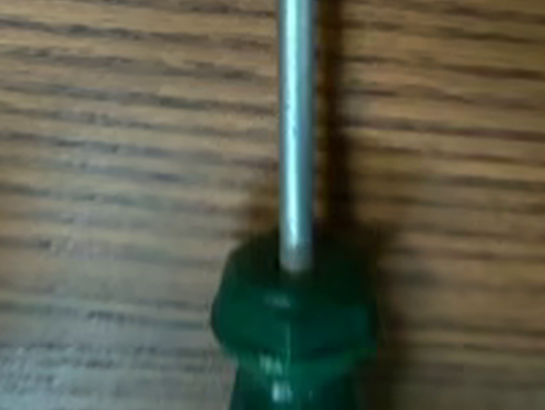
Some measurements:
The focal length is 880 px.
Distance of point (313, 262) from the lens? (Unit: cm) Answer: About 8.2 cm.
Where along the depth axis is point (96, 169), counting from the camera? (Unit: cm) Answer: About 8.7 cm.
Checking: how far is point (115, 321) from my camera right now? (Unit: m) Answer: About 0.097 m.
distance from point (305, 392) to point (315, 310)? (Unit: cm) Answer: About 0.9 cm.
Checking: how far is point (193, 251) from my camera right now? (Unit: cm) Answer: About 9.2 cm.
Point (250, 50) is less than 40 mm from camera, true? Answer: No.
